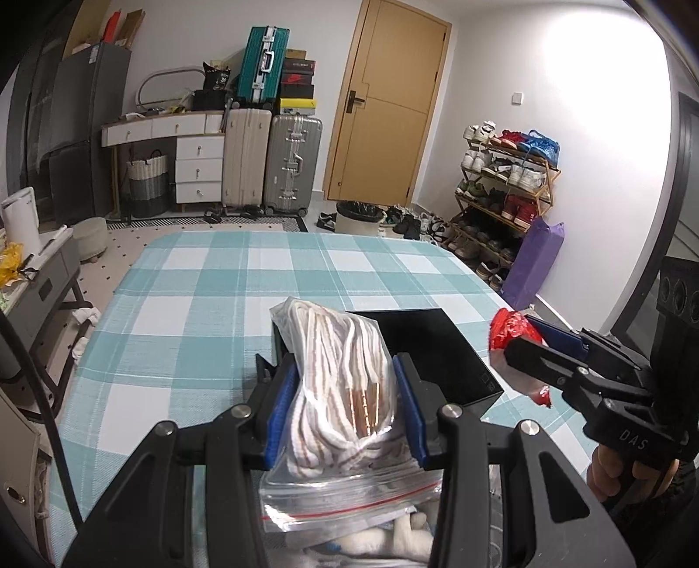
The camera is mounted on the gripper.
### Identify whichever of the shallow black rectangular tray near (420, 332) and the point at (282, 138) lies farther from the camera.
The point at (282, 138).

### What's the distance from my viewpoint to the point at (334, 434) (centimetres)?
9 centimetres.

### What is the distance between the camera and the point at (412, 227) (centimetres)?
190 centimetres.

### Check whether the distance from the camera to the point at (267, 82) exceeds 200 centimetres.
No.

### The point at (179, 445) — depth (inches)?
2 inches.

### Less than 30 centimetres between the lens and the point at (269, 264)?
No.

